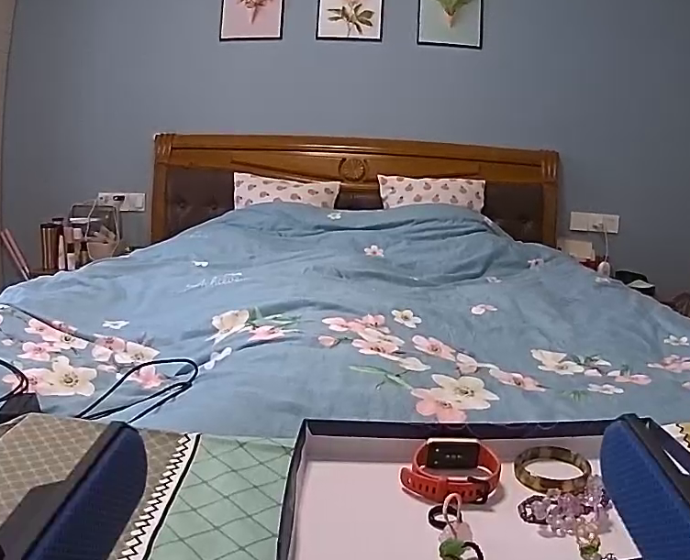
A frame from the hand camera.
ok so the bed at <321, 334> and the green charm at <461, 555>, which one is further away from the camera in this shot
(1) the green charm (2) the bed
=> (2) the bed
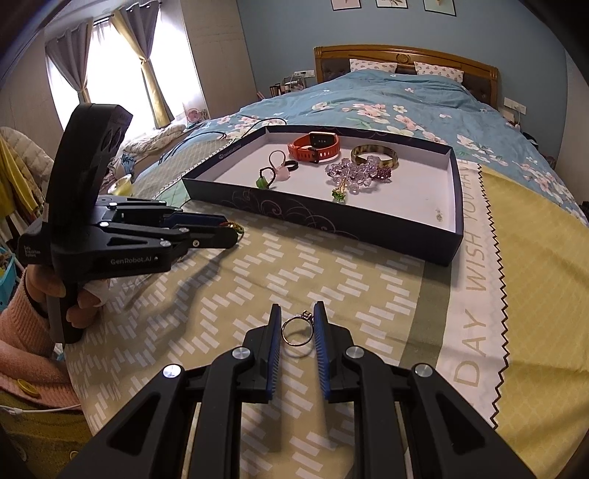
ok so point <232, 316> and the tray at <294, 210>, which one is further away from the camera in this shot
(1) point <232, 316> (2) the tray at <294, 210>
=> (2) the tray at <294, 210>
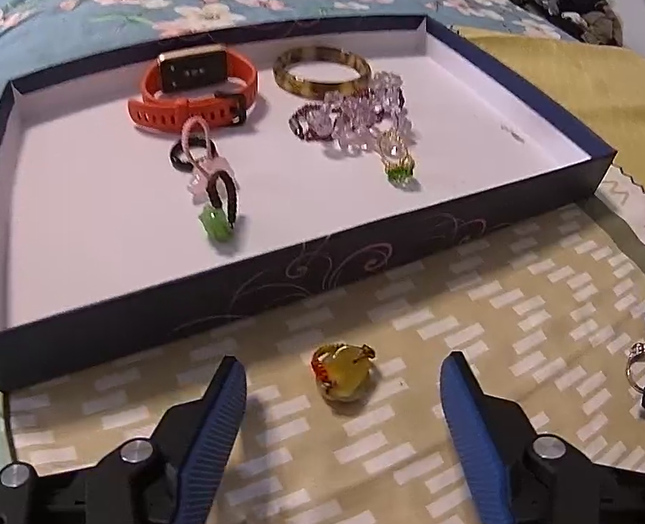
ok so point <348, 214> and point <454, 210>, which one is further away from the camera in this shot
(1) point <348, 214> (2) point <454, 210>
=> (1) point <348, 214>
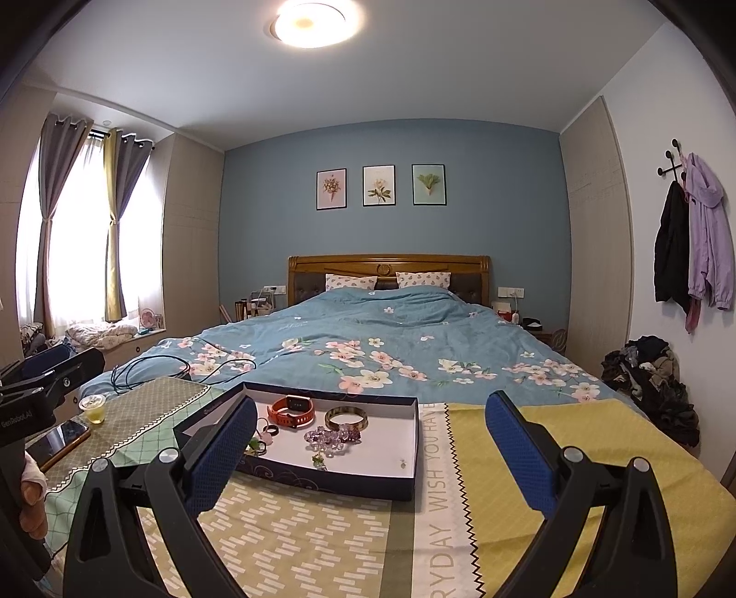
ok so point <155, 366> and point <225, 161>, which one is further away from the camera in this shot
(1) point <225, 161> (2) point <155, 366>
=> (1) point <225, 161>
